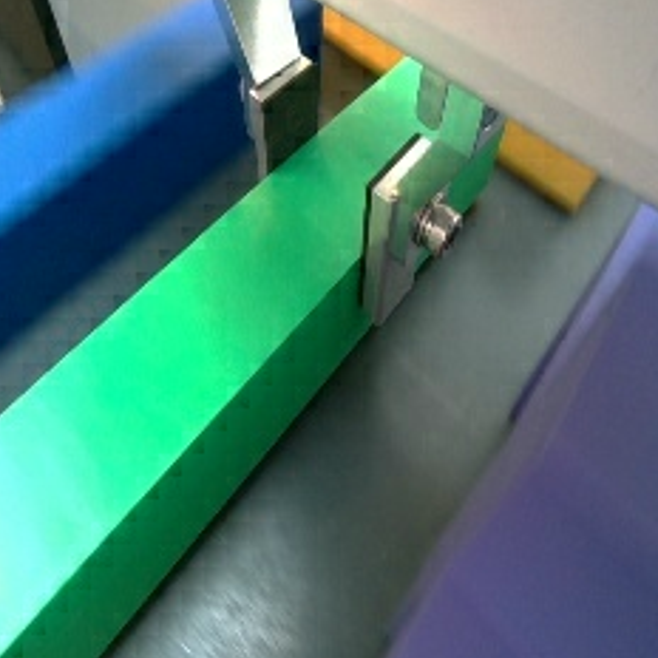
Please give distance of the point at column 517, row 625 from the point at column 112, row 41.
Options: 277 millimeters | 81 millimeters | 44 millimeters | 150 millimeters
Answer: 277 millimeters
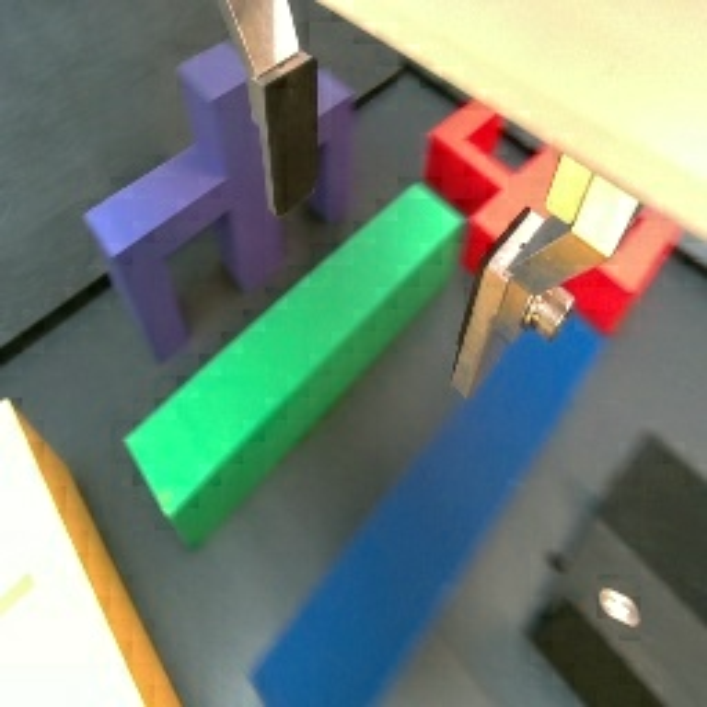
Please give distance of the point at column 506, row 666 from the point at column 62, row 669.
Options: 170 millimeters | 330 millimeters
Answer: 170 millimeters
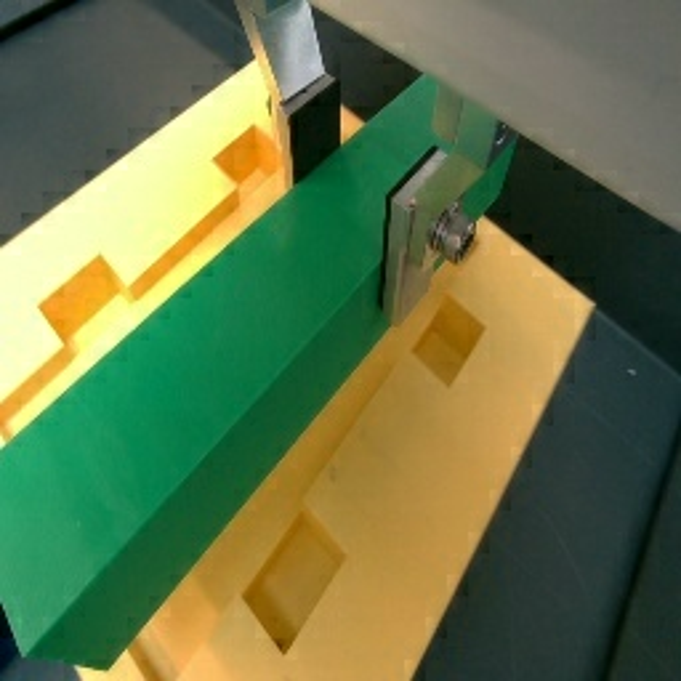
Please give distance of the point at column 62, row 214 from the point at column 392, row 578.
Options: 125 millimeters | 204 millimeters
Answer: 204 millimeters
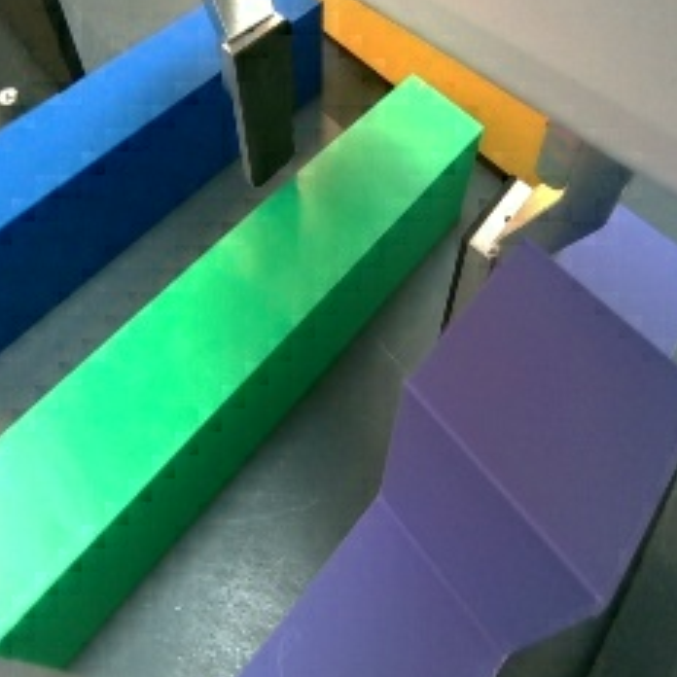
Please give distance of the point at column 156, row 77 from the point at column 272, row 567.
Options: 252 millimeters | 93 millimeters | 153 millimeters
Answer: 153 millimeters
